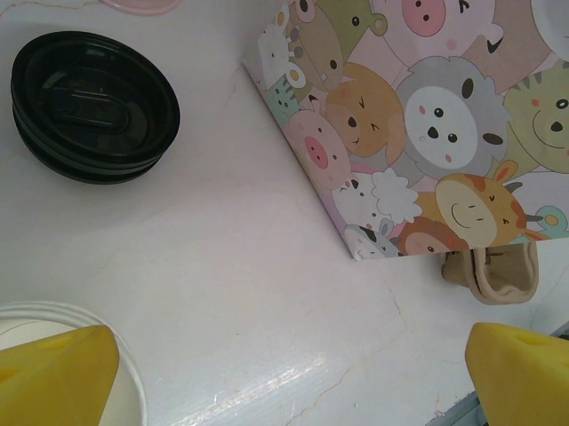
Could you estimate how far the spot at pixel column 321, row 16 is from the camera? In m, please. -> Somewhere near 0.222m.
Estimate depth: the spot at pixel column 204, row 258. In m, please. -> Roughly 0.264m from the viewpoint.
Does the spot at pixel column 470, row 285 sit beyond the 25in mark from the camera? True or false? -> False.
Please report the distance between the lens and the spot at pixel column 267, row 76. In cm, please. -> The depth is 29.4cm.
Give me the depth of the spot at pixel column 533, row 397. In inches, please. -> Roughly 2.7in.
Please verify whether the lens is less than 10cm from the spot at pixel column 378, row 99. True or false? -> False.
